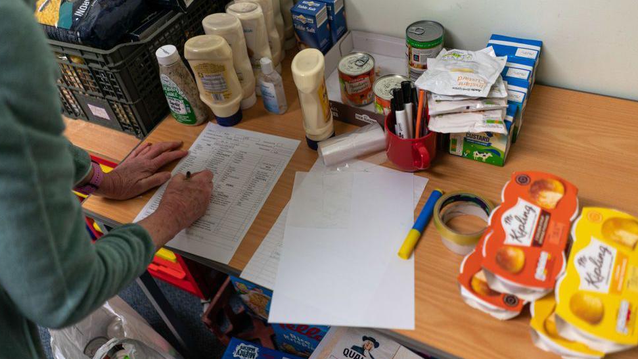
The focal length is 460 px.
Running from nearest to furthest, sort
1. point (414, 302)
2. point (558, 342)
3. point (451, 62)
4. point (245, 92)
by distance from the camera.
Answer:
point (558, 342)
point (414, 302)
point (451, 62)
point (245, 92)

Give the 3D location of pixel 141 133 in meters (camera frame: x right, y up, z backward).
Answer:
(-0.43, 0.11, -1.12)

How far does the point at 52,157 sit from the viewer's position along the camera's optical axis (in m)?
0.51

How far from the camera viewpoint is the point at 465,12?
3.32ft

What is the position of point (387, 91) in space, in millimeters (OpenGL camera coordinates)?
(148, 192, -996)

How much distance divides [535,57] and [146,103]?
2.83 feet

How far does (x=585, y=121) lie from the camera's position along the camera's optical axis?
93 centimetres

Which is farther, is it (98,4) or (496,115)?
(98,4)

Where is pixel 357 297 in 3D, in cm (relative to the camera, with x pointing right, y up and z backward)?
(6, -19, -73)

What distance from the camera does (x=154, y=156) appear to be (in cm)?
101

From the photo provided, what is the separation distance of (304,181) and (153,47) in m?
0.48

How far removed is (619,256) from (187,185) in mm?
727

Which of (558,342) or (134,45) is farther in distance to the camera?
(134,45)

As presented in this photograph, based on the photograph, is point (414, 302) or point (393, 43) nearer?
point (414, 302)

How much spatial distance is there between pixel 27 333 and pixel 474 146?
81 cm

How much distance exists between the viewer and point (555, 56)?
980 mm

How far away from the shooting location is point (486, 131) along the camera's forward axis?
833 millimetres

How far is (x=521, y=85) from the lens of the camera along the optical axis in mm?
872

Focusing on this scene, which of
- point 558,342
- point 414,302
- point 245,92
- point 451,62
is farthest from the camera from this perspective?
point 245,92

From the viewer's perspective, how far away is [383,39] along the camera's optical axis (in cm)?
115

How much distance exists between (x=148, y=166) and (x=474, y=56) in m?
0.71

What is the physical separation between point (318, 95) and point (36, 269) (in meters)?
0.57

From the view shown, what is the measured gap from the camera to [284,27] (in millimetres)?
1217
